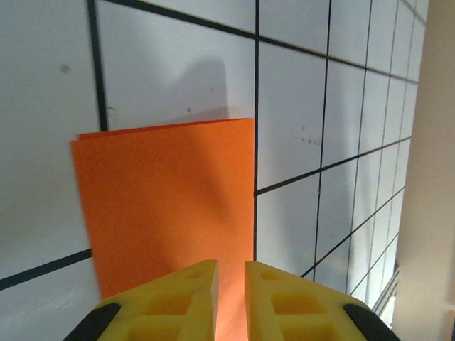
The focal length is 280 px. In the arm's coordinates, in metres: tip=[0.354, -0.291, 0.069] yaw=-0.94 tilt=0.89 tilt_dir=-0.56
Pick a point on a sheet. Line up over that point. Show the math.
Sheet: pixel (167, 207)
Going straight down, the gripper lands at: (144, 234)
Offset right in the image ~ 0.011 m
Offset up in the image ~ 0.010 m
Image right, in the arm's axes = (cos(yaw), sin(yaw)) = (cos(-0.94), sin(-0.94)) = (0.590, -0.808)
Image up, in the arm's axes = (-sin(yaw), cos(yaw)) = (0.808, 0.590)
Move = offset right * image right + offset up * image up = 0.011 * (0.590, -0.808) + 0.010 * (0.808, 0.590) = (0.015, -0.003) m
New position = tip + move = (0.354, -0.291) + (0.015, -0.003) = (0.369, -0.294) m
Distance to move = sqrt(0.015**2 + (-0.003)**2) = 0.015 m
Lined up before the move (within 0.02 m)? 0.015 < 0.02, so yes
